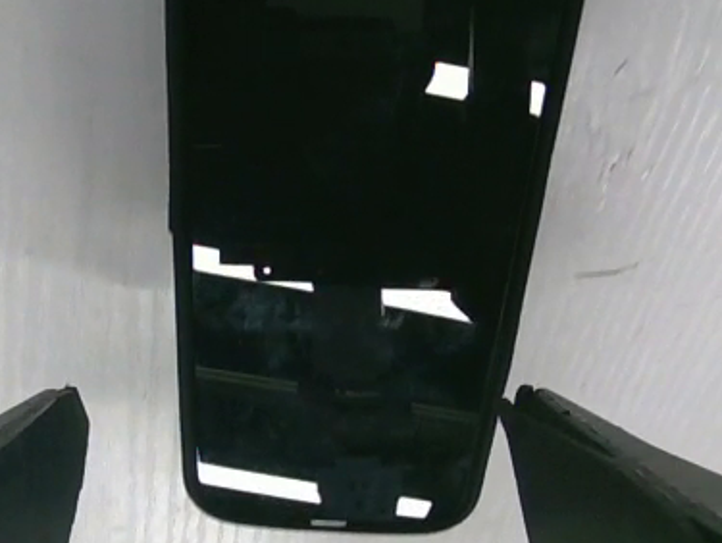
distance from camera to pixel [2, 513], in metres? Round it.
It's about 0.10 metres away.
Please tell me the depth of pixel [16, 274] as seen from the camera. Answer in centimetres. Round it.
Somewhere near 17 centimetres.
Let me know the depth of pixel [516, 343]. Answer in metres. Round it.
0.18 metres.
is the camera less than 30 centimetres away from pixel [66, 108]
Yep.
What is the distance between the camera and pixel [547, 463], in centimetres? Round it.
It's roughly 13 centimetres from the lens.
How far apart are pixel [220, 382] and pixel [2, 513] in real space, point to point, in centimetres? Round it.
They're about 8 centimetres apart.
